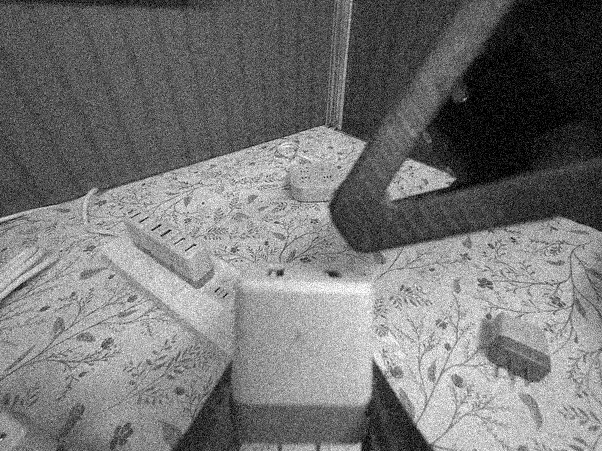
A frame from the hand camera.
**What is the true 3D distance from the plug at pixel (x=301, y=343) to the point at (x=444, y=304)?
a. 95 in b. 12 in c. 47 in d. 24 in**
b. 12 in

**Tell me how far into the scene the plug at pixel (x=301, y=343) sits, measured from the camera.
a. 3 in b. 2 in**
a. 3 in

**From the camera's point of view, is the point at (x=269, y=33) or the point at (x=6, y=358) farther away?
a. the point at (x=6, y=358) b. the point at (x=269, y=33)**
b. the point at (x=269, y=33)

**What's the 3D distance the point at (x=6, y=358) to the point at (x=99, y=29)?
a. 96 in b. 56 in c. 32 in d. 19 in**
d. 19 in

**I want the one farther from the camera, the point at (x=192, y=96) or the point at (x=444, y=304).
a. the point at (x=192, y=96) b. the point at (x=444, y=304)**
a. the point at (x=192, y=96)

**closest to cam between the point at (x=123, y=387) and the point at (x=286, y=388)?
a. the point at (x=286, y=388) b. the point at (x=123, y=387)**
a. the point at (x=286, y=388)

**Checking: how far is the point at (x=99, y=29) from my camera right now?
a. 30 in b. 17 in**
b. 17 in

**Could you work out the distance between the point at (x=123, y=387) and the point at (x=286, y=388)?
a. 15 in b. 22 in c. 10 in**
c. 10 in

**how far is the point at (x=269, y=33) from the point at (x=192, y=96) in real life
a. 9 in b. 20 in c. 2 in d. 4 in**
a. 9 in

